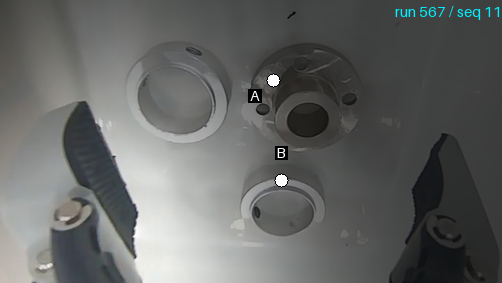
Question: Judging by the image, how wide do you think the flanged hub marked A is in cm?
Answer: 5.5

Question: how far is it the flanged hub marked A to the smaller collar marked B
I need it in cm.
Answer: 5.8

